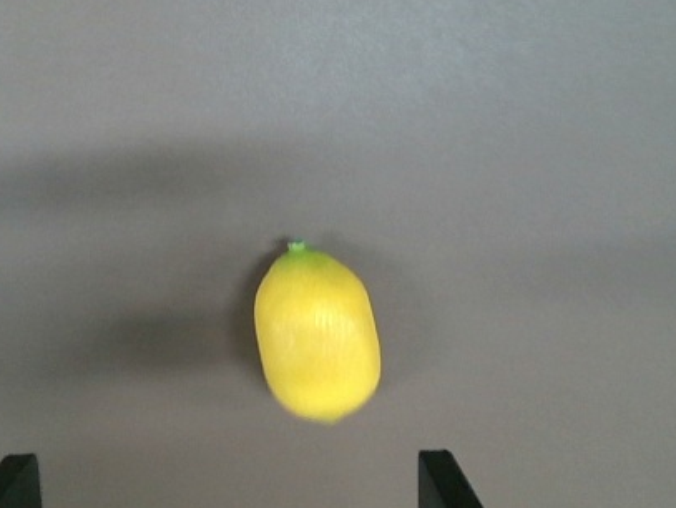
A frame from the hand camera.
The 3D distance between point (673,155) and point (85,372) comes to 14in.
Looking at point (525,457) and point (156,39), what sits nearer the lens is point (156,39).
Point (587,228) sits 14in from the camera.
In camera coordinates, point (85,372) has a depth of 14in.
The camera is separated from point (605,200) by 14in.
The camera sees point (673,155) at a depth of 14in.
The distance separating point (605,200) and point (525,457) is roughly 6in.
Point (95,420) has a depth from the camera of 14in.
